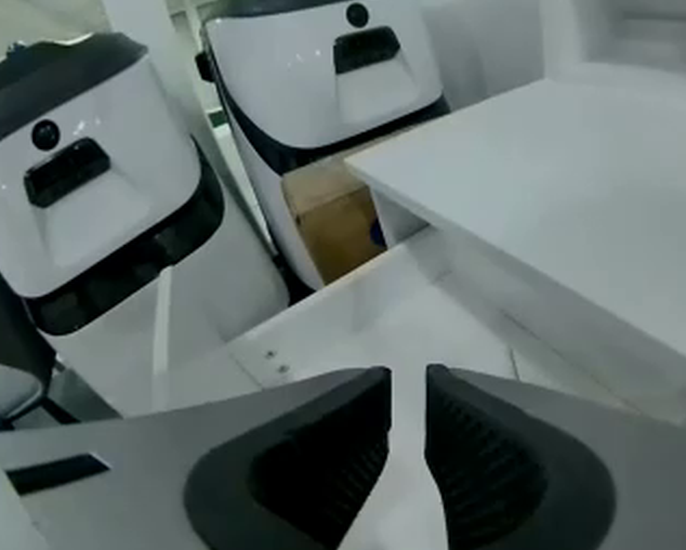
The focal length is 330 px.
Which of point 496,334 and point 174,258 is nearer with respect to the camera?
point 496,334

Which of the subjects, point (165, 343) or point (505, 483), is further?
point (165, 343)

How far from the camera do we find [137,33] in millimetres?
963

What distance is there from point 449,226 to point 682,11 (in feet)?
2.06

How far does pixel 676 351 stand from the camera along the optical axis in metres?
0.10

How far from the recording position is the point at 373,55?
0.64 m

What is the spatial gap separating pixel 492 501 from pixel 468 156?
0.28 metres

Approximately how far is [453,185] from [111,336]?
0.78 metres

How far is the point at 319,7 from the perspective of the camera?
0.54 metres

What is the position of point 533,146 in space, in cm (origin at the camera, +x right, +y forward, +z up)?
(17.9, 25.9, 11.8)

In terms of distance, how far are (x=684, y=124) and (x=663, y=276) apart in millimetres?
241

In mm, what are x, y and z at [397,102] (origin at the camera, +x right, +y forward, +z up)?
(123, 717, 417)

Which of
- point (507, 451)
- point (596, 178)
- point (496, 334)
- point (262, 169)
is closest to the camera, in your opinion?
point (507, 451)

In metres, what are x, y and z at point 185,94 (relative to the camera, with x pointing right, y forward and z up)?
(-0.656, 1.147, 0.680)

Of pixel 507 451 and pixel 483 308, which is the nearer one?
pixel 507 451

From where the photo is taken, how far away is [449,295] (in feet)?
1.39

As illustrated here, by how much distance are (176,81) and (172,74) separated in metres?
0.03

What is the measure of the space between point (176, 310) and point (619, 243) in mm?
351

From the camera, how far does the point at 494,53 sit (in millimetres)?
704

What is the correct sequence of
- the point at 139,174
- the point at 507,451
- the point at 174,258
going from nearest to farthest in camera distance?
the point at 507,451, the point at 139,174, the point at 174,258

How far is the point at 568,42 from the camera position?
35.1cm

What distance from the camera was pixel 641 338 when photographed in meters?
0.12

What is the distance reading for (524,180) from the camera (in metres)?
0.23
